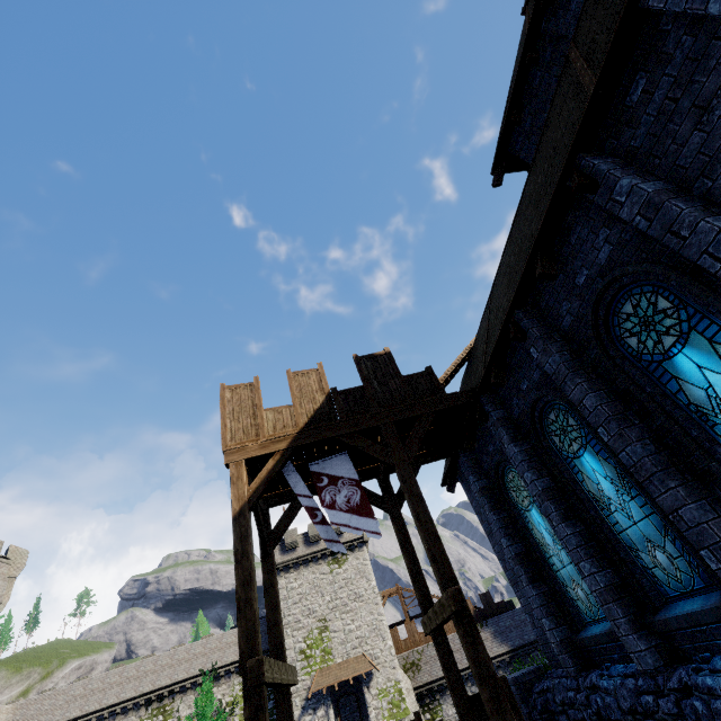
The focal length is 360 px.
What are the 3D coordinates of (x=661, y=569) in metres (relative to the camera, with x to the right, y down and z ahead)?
(5.04, 3.49, 6.03)

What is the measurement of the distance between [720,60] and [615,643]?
976 cm

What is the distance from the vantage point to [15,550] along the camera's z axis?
26.9 metres

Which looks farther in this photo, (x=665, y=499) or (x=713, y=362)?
(x=665, y=499)

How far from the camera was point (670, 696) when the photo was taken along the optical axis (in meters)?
5.78

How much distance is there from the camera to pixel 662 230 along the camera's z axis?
443 cm

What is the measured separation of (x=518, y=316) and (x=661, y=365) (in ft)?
8.72

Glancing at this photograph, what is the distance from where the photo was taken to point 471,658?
623 centimetres

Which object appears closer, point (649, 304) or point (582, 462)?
point (649, 304)

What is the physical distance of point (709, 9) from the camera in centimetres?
359

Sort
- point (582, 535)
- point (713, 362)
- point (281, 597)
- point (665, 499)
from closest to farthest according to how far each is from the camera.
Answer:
point (713, 362) → point (665, 499) → point (582, 535) → point (281, 597)

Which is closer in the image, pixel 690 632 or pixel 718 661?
pixel 718 661

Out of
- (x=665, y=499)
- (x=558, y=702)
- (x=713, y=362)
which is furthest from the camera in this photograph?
(x=558, y=702)

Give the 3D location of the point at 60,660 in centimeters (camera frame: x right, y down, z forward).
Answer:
(-5307, 5307, 6372)

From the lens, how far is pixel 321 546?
38312mm

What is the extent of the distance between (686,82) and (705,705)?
8.24m

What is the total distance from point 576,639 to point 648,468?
577 centimetres

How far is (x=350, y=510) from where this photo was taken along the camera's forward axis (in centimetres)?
838

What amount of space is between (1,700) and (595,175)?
314 feet

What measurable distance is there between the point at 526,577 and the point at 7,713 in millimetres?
49177

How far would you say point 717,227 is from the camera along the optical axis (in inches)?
154

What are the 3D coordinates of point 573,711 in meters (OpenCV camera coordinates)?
(4.81, 7.91, 8.12)

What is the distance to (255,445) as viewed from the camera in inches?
352
